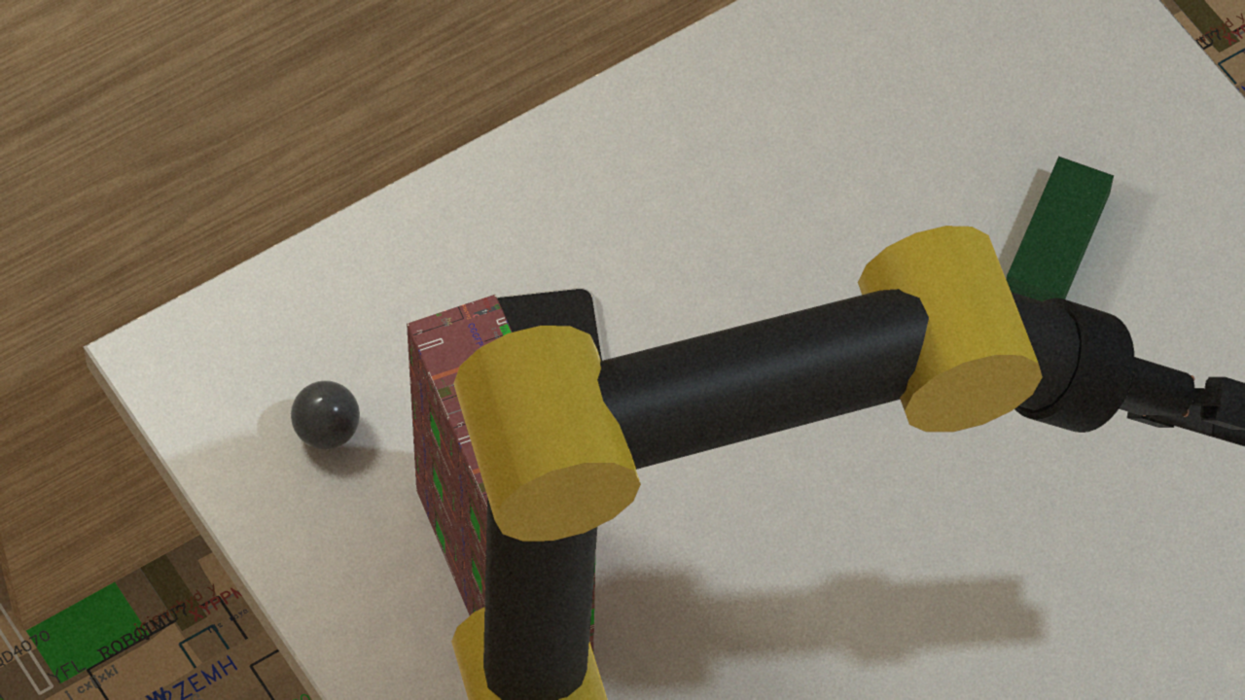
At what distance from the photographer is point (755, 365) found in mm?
2183

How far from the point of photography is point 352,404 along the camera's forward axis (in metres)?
2.660

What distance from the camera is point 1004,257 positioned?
9.081 feet

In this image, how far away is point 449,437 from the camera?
246.8 centimetres

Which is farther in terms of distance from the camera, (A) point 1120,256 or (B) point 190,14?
(B) point 190,14

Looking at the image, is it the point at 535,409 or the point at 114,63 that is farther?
the point at 114,63

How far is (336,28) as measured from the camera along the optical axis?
10.163 ft

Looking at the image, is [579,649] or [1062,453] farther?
[1062,453]

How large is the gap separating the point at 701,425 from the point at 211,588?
1469mm

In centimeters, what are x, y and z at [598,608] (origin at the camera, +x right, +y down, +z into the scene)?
(-1.5, 16.6, 262.8)

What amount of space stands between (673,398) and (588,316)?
0.571 metres

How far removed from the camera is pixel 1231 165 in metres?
2.808

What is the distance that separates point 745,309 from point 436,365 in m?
0.338

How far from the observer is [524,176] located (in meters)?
2.795

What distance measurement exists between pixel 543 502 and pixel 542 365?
0.236 feet

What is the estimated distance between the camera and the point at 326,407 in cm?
264.9

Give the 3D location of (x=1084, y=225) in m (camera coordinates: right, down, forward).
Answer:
(0.311, -0.084, 2.754)

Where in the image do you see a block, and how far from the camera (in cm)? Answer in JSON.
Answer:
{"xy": [1059, 230], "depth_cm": 275.2}
